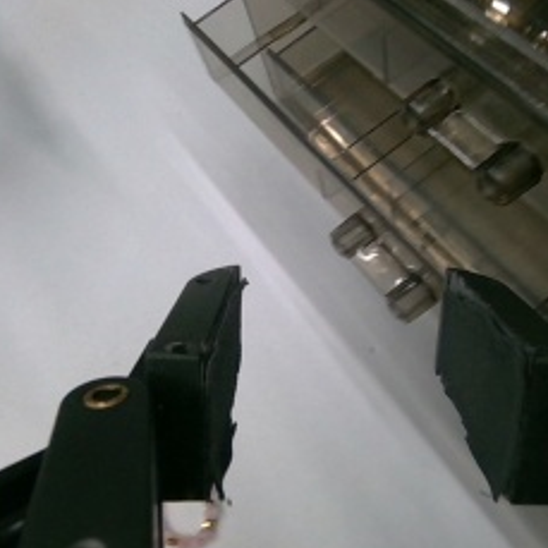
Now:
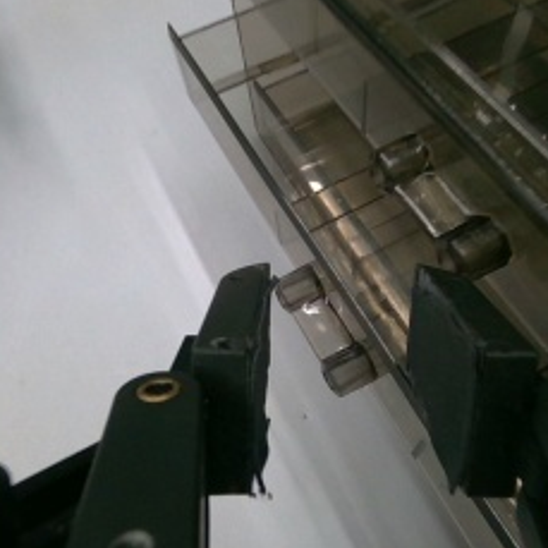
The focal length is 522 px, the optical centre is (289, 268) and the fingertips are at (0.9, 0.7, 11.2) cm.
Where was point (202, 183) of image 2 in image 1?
[235, 155]
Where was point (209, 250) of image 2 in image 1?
[255, 216]
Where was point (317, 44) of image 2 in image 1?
out of view
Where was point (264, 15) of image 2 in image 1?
out of view
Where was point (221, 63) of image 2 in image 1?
[235, 38]
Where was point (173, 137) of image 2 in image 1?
[199, 117]
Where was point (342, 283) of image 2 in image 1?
[391, 224]
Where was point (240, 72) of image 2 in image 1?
[253, 43]
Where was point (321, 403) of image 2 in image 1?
[387, 334]
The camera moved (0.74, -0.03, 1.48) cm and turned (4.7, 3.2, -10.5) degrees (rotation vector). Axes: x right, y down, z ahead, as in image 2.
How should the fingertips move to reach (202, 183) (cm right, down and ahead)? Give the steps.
In image 1: (235, 155)
Lens distortion: small
With the camera's turn undone = (235, 155) rotated by (-4.7, -3.2, 10.5) degrees = (224, 188)
Parallax in x = 224 - 202 = 22 px
Pixels from centre = 224 - 289 = -65 px
Depth = (focal length * move right - pixels from centre * move ahead) / parallax = (522 * 0.74 - (-65) * 1.48) / 22 = (386.28 - (-96.2)) / 22 = 482.48 / 22 = 21.9 cm
Right of the camera = (x - centre x) * depth / focal length = (202 - 289) * 21.9 / 522 = -3.6 cm
Down from the camera = (y - centre y) * depth / focal length = (183 - 268) * 21.9 / 522 = -3.6 cm
From the fingertips = (right, down, depth) - fingertips = (-3.6, -3.6, 21.9) - (0.9, 0.7, 11.2) = (-4.5, -4.3, 10.7) cm
Between the fingers? no
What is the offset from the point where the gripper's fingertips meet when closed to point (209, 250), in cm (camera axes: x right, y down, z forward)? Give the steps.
In image 1: (255, 216)
Lens distortion: small
With the camera's turn undone = (255, 216) rotated by (-4.7, -3.2, 10.5) degrees = (232, 251)
Parallax in x = 232 - 209 = 23 px
Pixels from centre = 232 - 289 = -57 px
Depth = (focal length * move right - pixels from centre * move ahead) / parallax = (522 * 0.74 - (-57) * 1.48) / 23 = (386.28 - (-84.36)) / 23 = 470.64 / 23 = 20.5 cm
Right of the camera = (x - centre x) * depth / focal length = (209 - 289) * 20.5 / 522 = -3.1 cm
Down from the camera = (y - centre y) * depth / focal length = (250 - 268) * 20.5 / 522 = -0.7 cm
From the fingertips = (right, down, depth) - fingertips = (-3.1, -0.7, 20.5) - (0.9, 0.7, 11.2) = (-4.0, -1.4, 9.3) cm
Between the fingers? no
